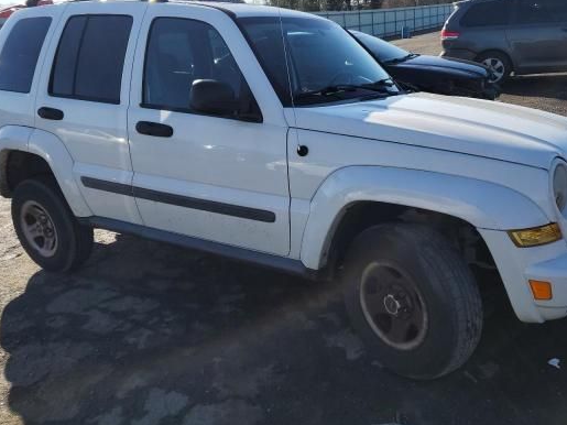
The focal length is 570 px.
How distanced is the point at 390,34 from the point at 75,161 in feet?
120

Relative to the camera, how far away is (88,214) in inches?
168

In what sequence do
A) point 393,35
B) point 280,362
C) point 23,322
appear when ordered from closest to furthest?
point 280,362 → point 23,322 → point 393,35

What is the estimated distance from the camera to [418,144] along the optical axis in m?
2.70

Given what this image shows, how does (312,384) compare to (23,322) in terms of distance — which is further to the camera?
(23,322)

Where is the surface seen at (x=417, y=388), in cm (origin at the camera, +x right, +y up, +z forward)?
(70, -92, 294)

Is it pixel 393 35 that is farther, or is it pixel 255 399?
pixel 393 35

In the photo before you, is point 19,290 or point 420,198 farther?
point 19,290

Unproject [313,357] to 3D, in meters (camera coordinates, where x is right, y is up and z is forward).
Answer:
(0.17, -0.84, 3.29)

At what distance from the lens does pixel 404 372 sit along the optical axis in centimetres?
298

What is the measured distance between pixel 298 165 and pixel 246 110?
45cm

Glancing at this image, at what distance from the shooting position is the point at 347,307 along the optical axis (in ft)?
10.5

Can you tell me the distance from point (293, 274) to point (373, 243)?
1.78 feet

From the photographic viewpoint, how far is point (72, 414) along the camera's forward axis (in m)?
3.00

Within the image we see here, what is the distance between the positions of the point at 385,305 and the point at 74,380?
71.7 inches

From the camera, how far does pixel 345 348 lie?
3344 mm

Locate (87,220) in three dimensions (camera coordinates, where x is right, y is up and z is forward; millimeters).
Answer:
(-1454, -61, 4279)

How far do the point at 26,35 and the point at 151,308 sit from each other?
2315mm

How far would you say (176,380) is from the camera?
3.19 m

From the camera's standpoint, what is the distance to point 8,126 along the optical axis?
443 cm

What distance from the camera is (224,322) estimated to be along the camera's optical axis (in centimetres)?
375

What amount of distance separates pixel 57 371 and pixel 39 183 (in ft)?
5.59

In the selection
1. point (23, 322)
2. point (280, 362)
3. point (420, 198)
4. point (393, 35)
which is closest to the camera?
point (420, 198)
